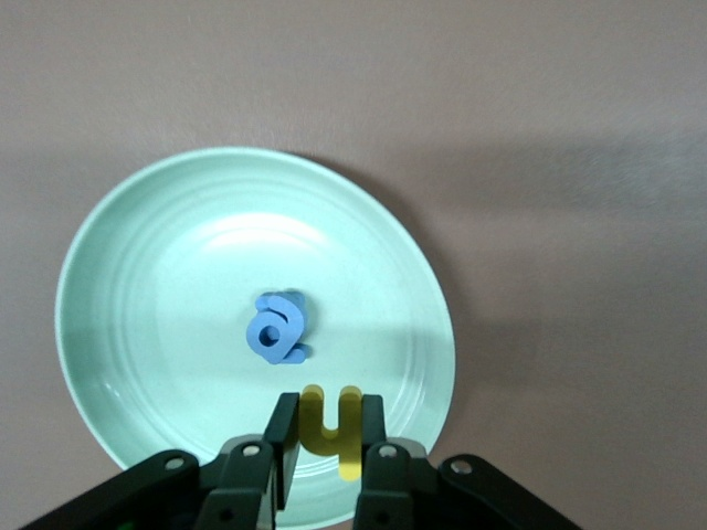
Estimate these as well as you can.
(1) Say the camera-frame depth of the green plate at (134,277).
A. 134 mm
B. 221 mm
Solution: B
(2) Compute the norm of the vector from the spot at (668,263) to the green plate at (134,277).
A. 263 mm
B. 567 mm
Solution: A
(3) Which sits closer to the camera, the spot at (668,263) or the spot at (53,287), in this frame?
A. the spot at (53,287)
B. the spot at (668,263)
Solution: B
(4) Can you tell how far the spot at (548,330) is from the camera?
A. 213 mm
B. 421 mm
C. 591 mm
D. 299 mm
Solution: A
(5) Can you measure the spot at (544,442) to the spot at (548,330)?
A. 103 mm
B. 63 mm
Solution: B
